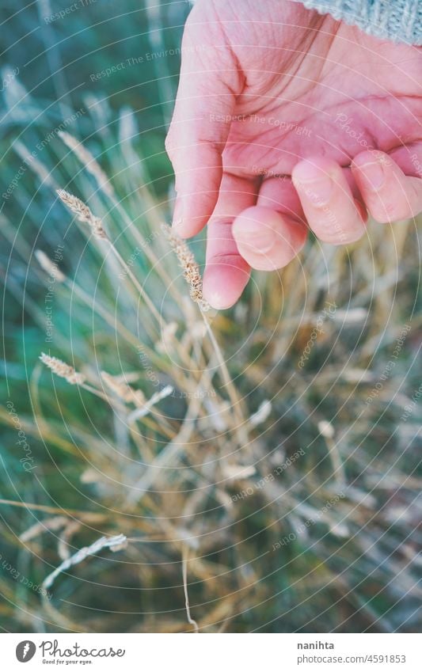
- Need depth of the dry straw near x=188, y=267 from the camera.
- 40.8 cm
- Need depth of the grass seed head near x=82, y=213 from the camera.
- 39.7 cm
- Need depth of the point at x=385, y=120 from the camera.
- 45.5 cm
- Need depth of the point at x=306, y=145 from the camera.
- 44.8 cm
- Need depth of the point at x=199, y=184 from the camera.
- 38.9 cm
